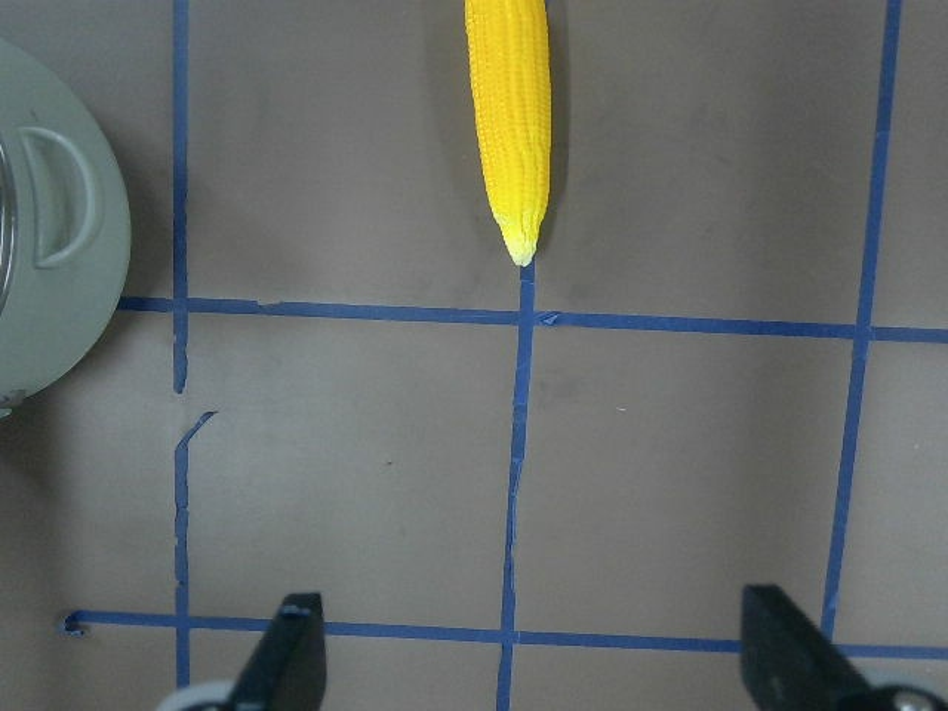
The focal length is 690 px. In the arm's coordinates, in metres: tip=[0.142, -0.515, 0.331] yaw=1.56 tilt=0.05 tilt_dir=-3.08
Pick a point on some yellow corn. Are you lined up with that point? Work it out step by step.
Yellow corn: pixel (508, 45)
Going straight down, the gripper lands at: (500, 412)
Gap right in the image ≈ 0.009 m
Gap up in the image ≈ 0.232 m
Image right, in the arm's axes = (cos(yaw), sin(yaw)) = (cos(1.56), sin(1.56)) = (0.011, 1.000)
Image up, in the arm's axes = (-sin(yaw), cos(yaw)) = (-1.000, 0.011)
Move = gap right × image right + gap up × image up = 0.009 × (0.011, 1.000) + 0.232 × (-1.000, 0.011) = (-0.232, 0.012) m
Target = tip + move = (0.142, -0.515) + (-0.232, 0.012) = (-0.090, -0.503) m
Length of the move = √((-0.232)² + 0.012²) = 0.232 m
Lined up (within 0.02 m)? 0.232 ≥ 0.02, so no
